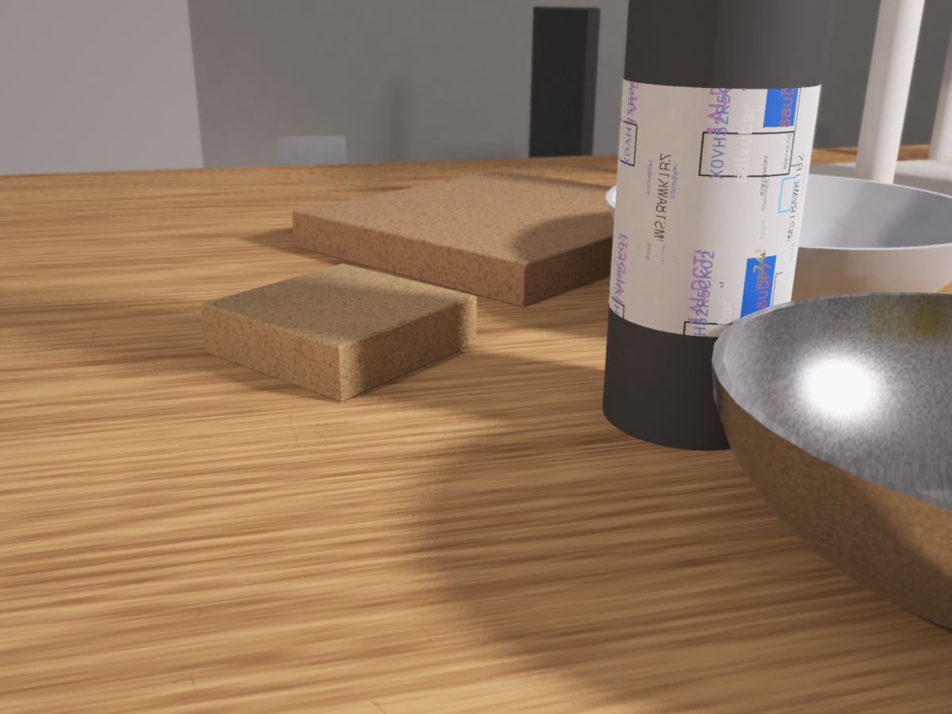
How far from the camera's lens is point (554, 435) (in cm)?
31.2

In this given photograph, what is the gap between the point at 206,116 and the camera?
5.307 m

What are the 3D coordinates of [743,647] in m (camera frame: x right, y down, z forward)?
(0.061, 0.067, 0.210)

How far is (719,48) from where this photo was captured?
0.849 ft

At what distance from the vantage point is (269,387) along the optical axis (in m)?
0.349

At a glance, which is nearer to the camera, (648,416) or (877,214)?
(648,416)

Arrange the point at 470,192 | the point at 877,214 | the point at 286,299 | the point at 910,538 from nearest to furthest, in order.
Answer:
the point at 910,538 → the point at 286,299 → the point at 877,214 → the point at 470,192

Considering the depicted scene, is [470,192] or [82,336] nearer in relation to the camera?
[82,336]

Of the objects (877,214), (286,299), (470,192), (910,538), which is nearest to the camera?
(910,538)

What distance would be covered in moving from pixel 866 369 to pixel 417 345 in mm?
164

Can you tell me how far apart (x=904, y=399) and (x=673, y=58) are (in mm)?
132

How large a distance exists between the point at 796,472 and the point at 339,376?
0.181 m

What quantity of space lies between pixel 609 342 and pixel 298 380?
0.118 metres

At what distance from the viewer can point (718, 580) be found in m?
0.235

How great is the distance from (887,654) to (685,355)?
0.111 metres

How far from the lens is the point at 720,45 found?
0.258 m

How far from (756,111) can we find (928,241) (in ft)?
0.772

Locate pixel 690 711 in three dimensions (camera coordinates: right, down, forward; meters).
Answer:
(0.045, 0.074, 0.191)

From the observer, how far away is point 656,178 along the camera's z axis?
0.280m

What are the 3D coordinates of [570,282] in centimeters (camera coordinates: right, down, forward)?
(4.8, -3.8, 46.8)

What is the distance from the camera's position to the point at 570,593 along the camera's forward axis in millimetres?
229

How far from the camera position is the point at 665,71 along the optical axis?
0.881ft

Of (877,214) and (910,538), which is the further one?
(877,214)
